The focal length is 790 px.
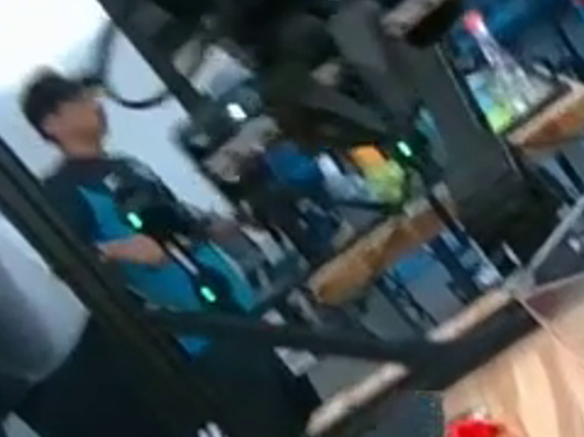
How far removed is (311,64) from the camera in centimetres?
45.4

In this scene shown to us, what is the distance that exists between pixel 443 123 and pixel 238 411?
1.140 ft

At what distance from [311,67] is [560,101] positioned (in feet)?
4.21

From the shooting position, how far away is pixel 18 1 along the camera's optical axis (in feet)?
12.02

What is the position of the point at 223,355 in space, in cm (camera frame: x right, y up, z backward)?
(-6.7, -14.1, -84.7)

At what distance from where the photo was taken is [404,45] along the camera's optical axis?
468 millimetres

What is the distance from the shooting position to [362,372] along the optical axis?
923mm

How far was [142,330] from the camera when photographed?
78.7cm

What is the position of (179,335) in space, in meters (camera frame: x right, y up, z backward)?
(-0.103, -0.113, -0.796)

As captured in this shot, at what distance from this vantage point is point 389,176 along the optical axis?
6.473 feet

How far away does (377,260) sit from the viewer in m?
1.92

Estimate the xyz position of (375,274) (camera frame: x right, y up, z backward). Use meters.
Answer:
(0.200, -0.134, -1.914)

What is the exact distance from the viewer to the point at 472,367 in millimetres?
751

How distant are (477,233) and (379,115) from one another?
0.32 m

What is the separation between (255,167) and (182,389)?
1.241ft

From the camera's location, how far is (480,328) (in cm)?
76.4
